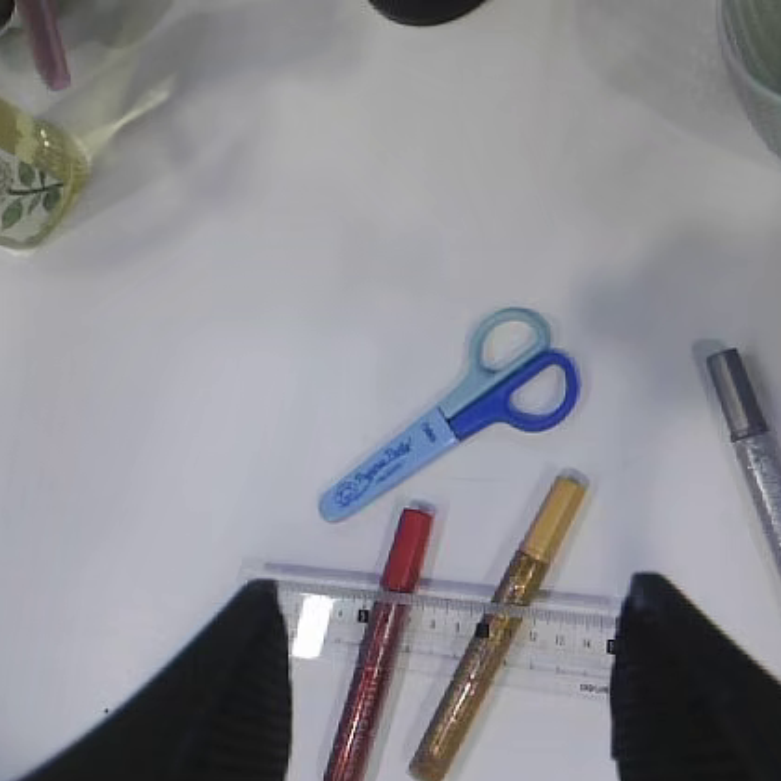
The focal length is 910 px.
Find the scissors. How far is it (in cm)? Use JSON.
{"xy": [476, 404], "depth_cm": 37.0}
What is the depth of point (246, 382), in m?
0.417
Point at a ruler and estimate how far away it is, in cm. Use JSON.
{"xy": [564, 646], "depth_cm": 33.8}
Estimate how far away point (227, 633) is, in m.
0.100
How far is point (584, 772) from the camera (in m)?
0.340
